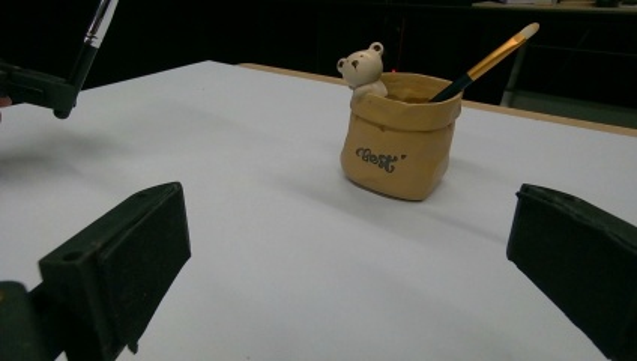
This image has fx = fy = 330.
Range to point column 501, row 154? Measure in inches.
I'd estimate 12.2in.
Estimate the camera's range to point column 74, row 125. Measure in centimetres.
The depth is 39.0cm.
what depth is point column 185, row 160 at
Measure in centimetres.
About 31.3cm from the camera.
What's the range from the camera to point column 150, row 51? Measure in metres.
Close to 1.226m.
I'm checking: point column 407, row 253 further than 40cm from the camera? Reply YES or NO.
NO
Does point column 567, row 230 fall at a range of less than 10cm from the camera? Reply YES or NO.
YES
